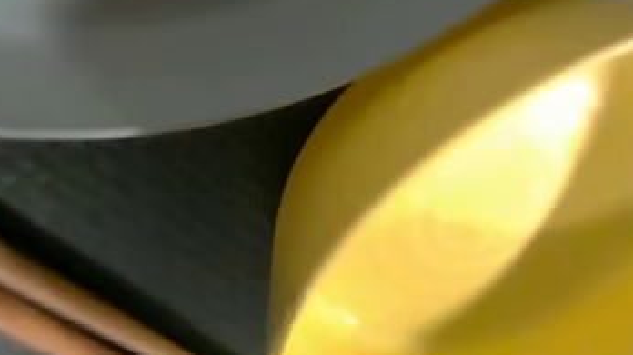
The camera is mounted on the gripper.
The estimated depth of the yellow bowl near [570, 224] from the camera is 14.6 cm.
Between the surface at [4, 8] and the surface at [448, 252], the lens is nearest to the surface at [4, 8].
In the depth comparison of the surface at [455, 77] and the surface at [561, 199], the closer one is the surface at [455, 77].
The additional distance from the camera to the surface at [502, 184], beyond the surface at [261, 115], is 2.3 cm.
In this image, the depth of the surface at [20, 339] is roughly 12.3 cm.
